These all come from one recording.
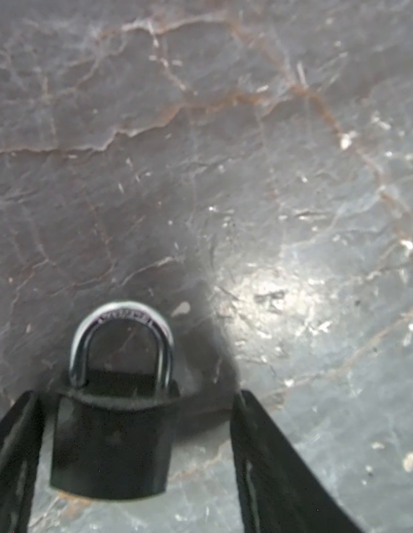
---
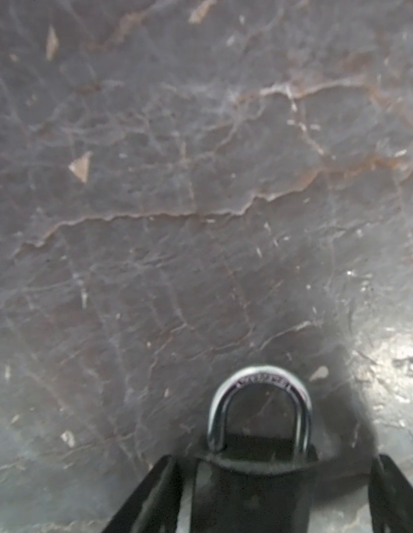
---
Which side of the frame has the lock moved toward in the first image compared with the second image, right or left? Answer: Left
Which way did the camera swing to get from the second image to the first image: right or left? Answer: Right
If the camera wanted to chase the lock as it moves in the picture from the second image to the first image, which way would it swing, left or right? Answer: Left
